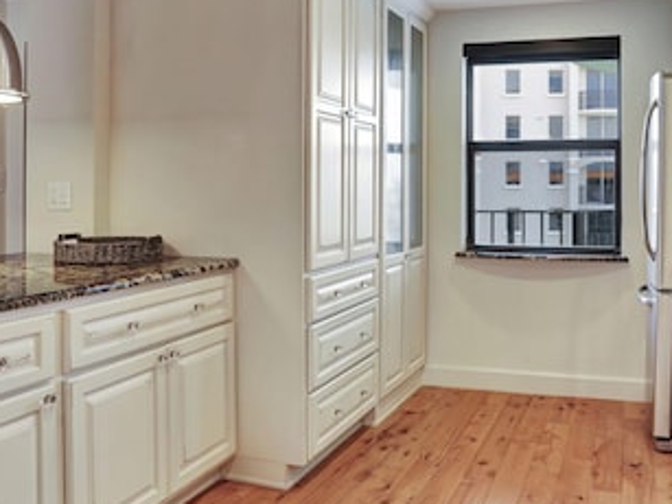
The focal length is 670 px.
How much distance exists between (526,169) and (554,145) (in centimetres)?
23

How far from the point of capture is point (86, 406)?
222 cm

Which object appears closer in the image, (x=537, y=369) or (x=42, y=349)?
(x=42, y=349)

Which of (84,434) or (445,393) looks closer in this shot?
(84,434)

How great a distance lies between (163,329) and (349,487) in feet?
3.32

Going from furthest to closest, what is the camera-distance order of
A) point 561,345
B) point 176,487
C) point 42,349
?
point 561,345, point 176,487, point 42,349

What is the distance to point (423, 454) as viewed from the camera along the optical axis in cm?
316

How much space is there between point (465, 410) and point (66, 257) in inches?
84.8

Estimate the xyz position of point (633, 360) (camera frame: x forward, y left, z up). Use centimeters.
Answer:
(370, -171, -63)

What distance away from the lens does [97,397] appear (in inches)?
88.9

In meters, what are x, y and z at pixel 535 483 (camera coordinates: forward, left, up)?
(2.79, -0.84, -0.96)

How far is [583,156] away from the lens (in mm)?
3837

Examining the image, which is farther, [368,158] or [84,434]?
[368,158]

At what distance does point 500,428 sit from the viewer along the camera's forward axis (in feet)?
11.2

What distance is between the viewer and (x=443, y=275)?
4.13 m

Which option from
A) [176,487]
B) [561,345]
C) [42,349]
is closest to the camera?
[42,349]

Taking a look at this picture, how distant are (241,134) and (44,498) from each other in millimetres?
1434

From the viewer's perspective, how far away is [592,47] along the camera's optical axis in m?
3.66

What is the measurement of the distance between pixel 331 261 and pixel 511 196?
160cm

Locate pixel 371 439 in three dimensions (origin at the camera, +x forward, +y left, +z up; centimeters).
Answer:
(339, -19, -91)

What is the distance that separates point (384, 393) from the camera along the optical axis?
11.8 feet

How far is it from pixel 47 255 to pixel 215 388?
0.97m

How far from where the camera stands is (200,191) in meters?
2.93
